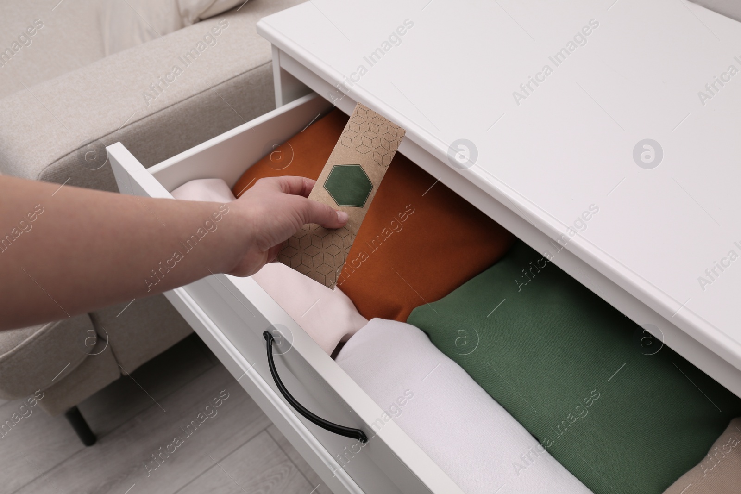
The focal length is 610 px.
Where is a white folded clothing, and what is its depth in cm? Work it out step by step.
Pixel: (311, 305)
Edges: (261, 270), (354, 333)
Size in pixels = sqrt((354 - 261)^2 + (333 - 270)^2) = 112 px
True size ≈ 12.1 cm
Distance from the camera = focal length * true size / size in pixels = 610 * 12.1 / 112 = 65.9 cm
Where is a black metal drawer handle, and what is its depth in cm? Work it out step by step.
Pixel: (302, 408)
Edges: (262, 334), (366, 442)
Size in pixels = sqrt((366 - 262)^2 + (442 - 334)^2) = 150 px
True size ≈ 12.9 cm
Distance from the camera = focal length * true size / size in pixels = 610 * 12.9 / 150 = 52.5 cm
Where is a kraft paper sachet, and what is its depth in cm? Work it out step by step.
Pixel: (344, 193)
Edges: (307, 275), (380, 116)
Size in pixels = sqrt((380 - 307)^2 + (275 - 116)^2) = 175 px
True size ≈ 16.5 cm
Distance from the camera = focal length * true size / size in pixels = 610 * 16.5 / 175 = 57.5 cm
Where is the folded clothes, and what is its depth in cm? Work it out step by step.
Pixel: (395, 229)
Edges: (277, 149), (468, 278)
Size in pixels = sqrt((468 - 277)^2 + (278 - 149)^2) = 230 px
True size ≈ 26.6 cm
Distance from the camera = focal length * true size / size in pixels = 610 * 26.6 / 230 = 70.5 cm
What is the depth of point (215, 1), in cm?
89.4
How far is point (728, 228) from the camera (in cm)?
52.8
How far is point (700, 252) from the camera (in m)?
0.513
